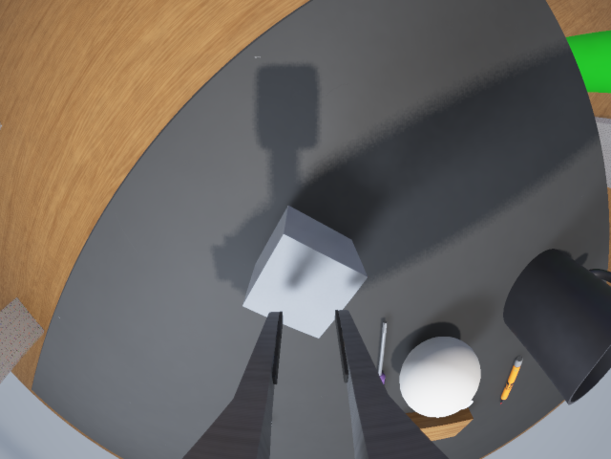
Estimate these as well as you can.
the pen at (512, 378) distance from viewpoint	22.6 centimeters.
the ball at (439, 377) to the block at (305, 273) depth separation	2.6 centimeters.
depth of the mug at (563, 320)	11.8 centimeters.
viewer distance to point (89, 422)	29.6 centimeters.
